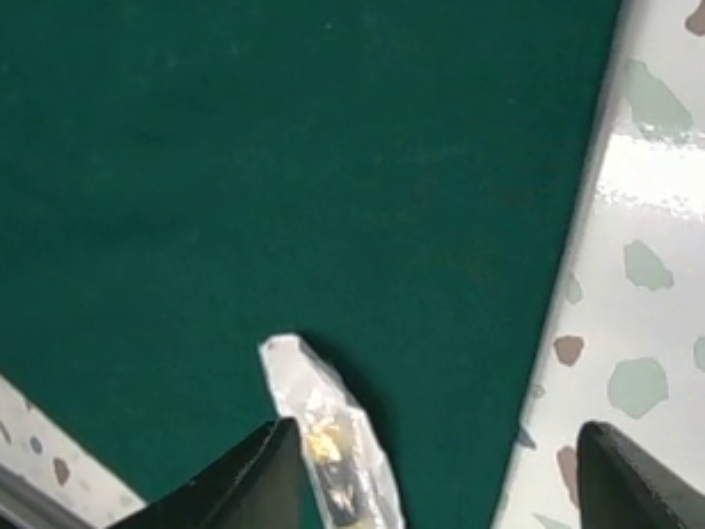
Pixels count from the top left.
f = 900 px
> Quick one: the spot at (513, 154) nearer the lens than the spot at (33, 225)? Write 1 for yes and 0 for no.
1
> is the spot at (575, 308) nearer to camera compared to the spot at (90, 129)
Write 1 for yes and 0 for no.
1
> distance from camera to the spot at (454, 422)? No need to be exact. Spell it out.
Eleven inches.
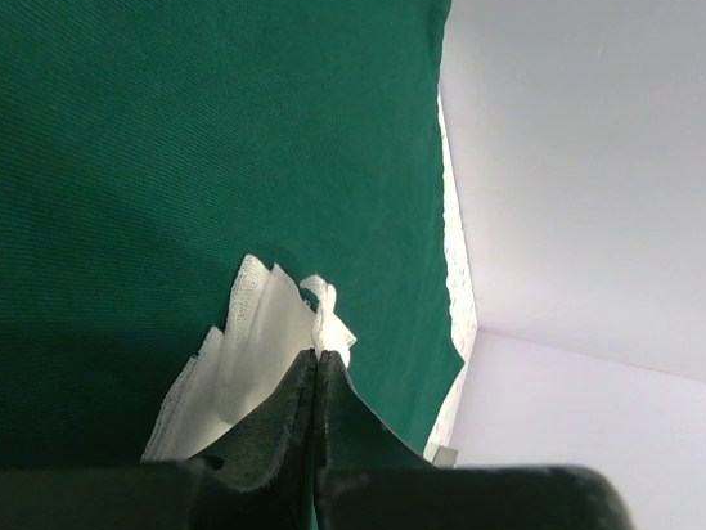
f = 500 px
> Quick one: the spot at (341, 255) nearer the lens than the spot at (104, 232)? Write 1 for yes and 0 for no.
0
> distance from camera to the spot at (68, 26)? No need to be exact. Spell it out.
Three inches.
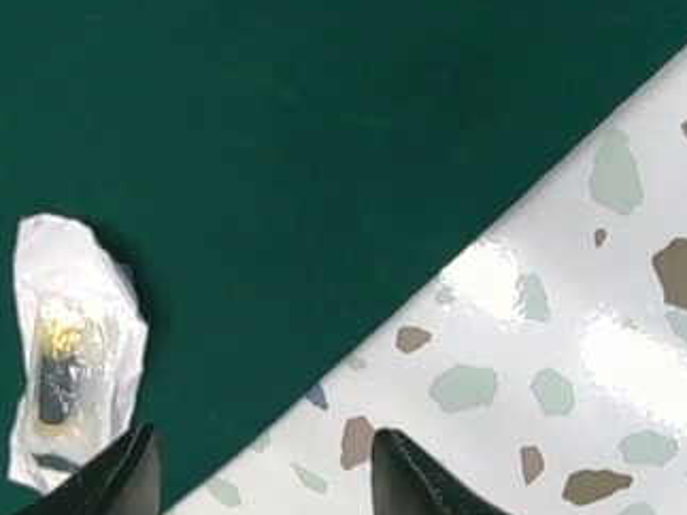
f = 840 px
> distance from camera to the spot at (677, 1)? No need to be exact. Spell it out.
Eight inches.
